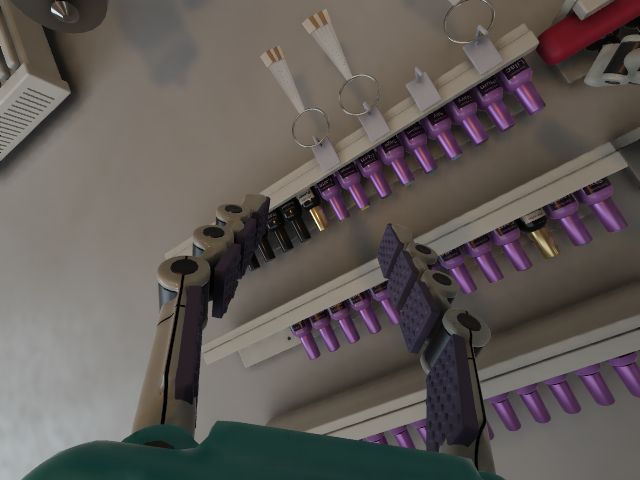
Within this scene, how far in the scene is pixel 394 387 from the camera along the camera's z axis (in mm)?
377

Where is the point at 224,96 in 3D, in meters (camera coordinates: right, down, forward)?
(-0.175, -0.263, 0.529)

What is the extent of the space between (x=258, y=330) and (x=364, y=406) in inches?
6.66

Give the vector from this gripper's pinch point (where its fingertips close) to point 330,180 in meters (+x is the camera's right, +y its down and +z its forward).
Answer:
(0.012, -0.083, 0.248)

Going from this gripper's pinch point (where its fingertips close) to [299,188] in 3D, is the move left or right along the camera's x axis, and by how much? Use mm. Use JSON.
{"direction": "left", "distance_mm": 30}

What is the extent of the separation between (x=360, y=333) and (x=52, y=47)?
3.102ft

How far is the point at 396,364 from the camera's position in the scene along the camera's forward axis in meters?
0.43

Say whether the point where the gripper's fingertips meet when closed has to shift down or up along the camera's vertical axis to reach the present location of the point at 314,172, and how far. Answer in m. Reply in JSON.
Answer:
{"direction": "up", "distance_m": 0.090}

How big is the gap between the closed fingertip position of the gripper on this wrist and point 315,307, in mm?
243

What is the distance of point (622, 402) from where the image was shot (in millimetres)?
346

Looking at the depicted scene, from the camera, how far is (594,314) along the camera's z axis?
315 mm

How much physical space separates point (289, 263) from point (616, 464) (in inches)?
19.21

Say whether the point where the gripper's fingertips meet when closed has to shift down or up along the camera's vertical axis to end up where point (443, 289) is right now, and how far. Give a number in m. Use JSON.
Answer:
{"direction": "down", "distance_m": 0.018}

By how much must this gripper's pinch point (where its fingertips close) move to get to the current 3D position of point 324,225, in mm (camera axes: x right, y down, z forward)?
(3, -21, 253)

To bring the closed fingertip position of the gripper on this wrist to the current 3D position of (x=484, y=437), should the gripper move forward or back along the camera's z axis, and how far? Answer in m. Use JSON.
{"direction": "back", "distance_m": 0.082}

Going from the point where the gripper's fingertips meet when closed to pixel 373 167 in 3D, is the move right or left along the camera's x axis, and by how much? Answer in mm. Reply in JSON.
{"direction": "right", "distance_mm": 68}

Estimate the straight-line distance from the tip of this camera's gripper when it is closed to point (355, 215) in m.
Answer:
0.31

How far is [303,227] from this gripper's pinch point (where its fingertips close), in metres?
0.27

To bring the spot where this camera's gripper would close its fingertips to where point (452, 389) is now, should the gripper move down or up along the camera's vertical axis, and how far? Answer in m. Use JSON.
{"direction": "down", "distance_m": 0.038}

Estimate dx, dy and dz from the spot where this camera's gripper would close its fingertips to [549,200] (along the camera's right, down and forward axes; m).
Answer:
(0.236, -0.042, 0.150)
